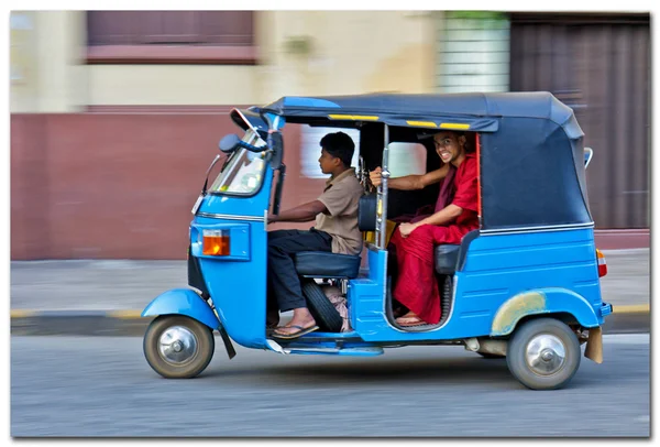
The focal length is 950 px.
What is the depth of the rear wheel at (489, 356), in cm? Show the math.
Endpoints: (477, 353), (505, 357)
True size ≈ 20.9 cm
Apparent size = √((505 − 477)² + (357 − 353)²) = 28 px
Distance = focal length × true size ÷ apparent size = 950 × 20.9 ÷ 28 = 709.1 cm
